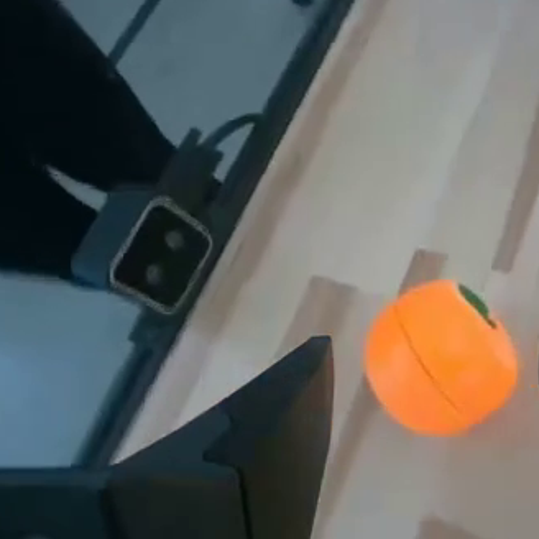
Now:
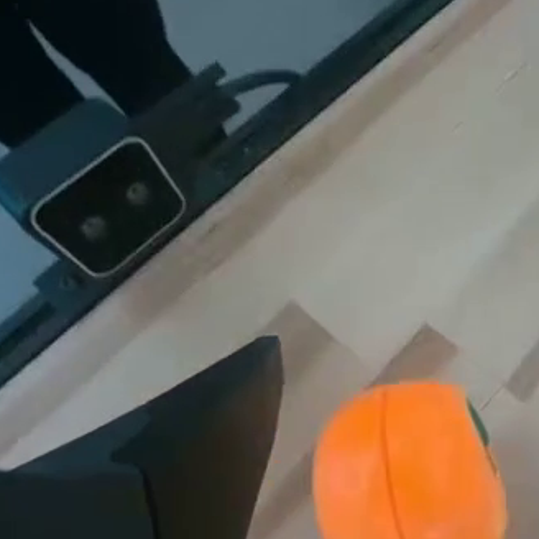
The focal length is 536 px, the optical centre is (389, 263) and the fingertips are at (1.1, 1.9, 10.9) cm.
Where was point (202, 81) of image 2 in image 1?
[187, 146]
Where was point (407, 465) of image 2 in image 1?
[427, 343]
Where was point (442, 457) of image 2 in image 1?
[451, 329]
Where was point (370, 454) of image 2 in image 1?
[400, 345]
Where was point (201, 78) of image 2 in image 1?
[184, 145]
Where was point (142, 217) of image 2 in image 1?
[183, 258]
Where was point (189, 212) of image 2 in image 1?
[218, 243]
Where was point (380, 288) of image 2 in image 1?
[374, 238]
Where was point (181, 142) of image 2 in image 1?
[191, 193]
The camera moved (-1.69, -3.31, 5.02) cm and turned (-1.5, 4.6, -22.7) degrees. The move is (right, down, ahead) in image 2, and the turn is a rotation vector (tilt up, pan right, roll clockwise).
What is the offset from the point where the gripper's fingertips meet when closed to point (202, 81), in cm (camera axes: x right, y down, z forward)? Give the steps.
In image 1: (187, 146)
Lens distortion: small
With the camera's turn undone = (187, 146) rotated by (1.5, -4.6, 22.7) degrees = (202, 47)
Shift in y = 47 - 81 = -34 px
Pixels from centre = 47 - 263 = -216 px
Depth = (focal length * move down - pixels from centre * move ahead) / shift = (536 * (-3.31) - (-216) * 5.02) / (-34) = (-1774.16 - (-1084.32)) / (-34) = -689.84 / (-34) = 20.3 cm
Right of the camera = (x - centre x) * depth / focal length = (202 - 389) * 20.3 / 536 = -7.1 cm
Down from the camera = (y - centre y) * depth / focal length = (81 - 263) * 20.3 / 536 = -6.9 cm
From the fingertips = (right, down, depth) - fingertips = (-7.1, -6.9, 20.3) - (1.1, 1.9, 10.9) = (-8.2, -8.8, 9.4) cm
Between the fingers? no
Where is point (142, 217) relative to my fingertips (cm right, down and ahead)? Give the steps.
In image 1: (183, 258)
Lens distortion: small
With the camera's turn undone = (183, 258) rotated by (1.5, -4.6, 22.7) degrees = (154, 153)
Shift in y = 153 - 217 = -64 px
Pixels from centre = 153 - 263 = -110 px
Depth = (focal length * move down - pixels from centre * move ahead) / shift = (536 * (-3.31) - (-110) * 5.02) / (-64) = (-1774.16 - (-552.2)) / (-64) = -1221.96 / (-64) = 19.1 cm
Right of the camera = (x - centre x) * depth / focal length = (142 - 389) * 19.1 / 536 = -8.8 cm
Down from the camera = (y - centre y) * depth / focal length = (217 - 263) * 19.1 / 536 = -1.6 cm
From the fingertips = (right, down, depth) - fingertips = (-8.8, -1.6, 19.1) - (1.1, 1.9, 10.9) = (-9.9, -3.5, 8.2) cm
Between the fingers? no
